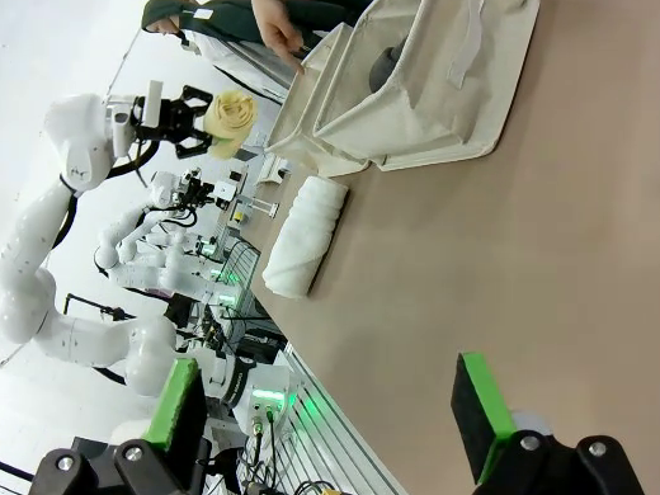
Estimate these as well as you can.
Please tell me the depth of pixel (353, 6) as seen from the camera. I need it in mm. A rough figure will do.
1950

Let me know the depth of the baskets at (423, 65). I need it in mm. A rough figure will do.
398

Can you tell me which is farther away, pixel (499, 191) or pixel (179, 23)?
pixel (179, 23)

